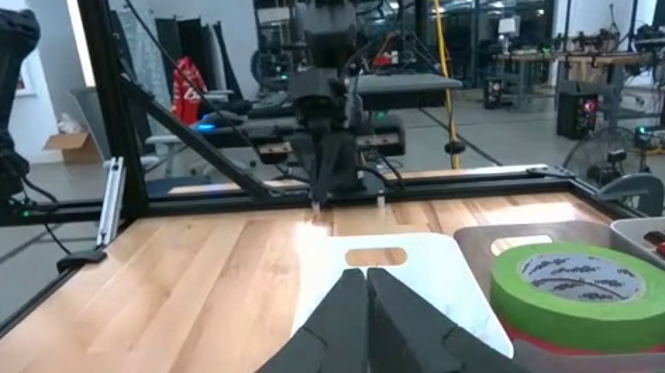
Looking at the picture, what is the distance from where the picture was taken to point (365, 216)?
2.320ft

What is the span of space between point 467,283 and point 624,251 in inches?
5.97

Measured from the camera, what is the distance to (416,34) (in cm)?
152.4

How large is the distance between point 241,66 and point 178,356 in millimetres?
4536

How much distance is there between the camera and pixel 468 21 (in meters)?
5.00

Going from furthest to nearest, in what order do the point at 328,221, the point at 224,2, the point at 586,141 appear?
the point at 224,2
the point at 586,141
the point at 328,221

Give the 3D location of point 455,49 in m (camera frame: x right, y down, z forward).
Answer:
(1.346, -1.487, 5.093)

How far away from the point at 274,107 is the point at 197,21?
3.51 m

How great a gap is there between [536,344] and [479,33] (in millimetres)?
5226

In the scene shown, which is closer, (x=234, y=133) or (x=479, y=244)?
(x=479, y=244)

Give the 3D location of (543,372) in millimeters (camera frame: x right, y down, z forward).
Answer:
(119, 105, 254)

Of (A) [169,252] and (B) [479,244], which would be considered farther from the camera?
(A) [169,252]

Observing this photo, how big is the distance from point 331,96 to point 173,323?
291 millimetres

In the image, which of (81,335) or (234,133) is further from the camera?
(234,133)

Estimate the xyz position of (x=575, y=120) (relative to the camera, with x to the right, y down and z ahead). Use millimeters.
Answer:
(2099, -568, 4000)

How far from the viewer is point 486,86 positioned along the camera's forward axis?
5.15 meters

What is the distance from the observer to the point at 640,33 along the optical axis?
3651 millimetres

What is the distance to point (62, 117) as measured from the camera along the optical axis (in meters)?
4.54

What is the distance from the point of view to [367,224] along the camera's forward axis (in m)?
0.67

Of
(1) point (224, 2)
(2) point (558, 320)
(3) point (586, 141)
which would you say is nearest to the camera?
(2) point (558, 320)

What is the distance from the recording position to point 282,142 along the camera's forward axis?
56.7 centimetres

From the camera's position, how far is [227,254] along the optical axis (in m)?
0.60

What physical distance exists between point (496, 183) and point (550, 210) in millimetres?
116
